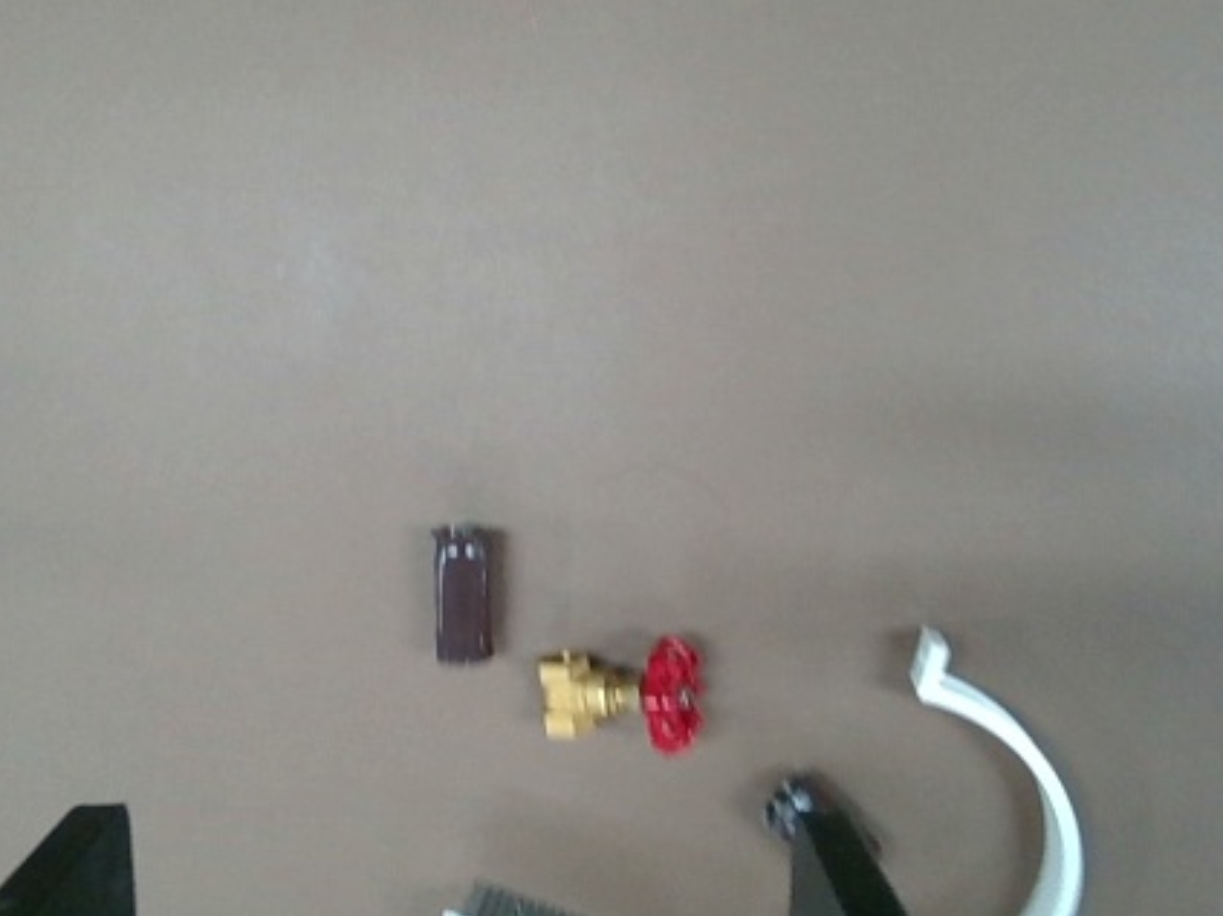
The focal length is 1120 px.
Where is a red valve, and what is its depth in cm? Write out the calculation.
Pixel: (675, 668)
Edges: (670, 637), (670, 752)
Span in the image = 752 - 637 = 115 px
Physical span ≈ 5.0 cm
Distance = focal length · physical span / span in the image = 1120 · 5.0 / 115 = 48.7 cm
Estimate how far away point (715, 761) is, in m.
0.53
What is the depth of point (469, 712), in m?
0.55
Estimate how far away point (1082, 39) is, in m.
0.47
